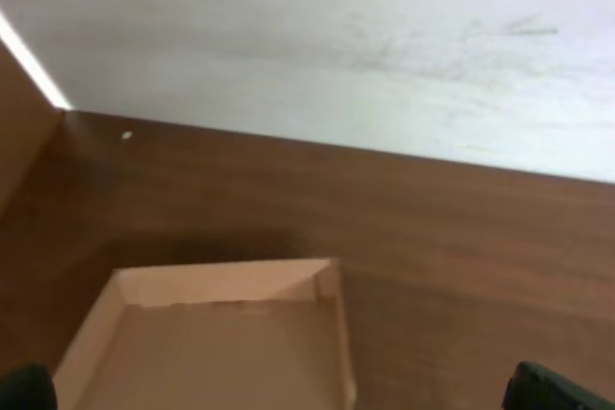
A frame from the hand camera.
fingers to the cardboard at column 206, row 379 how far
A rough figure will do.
28 centimetres

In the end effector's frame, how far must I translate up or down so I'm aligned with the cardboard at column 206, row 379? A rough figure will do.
down 19 centimetres

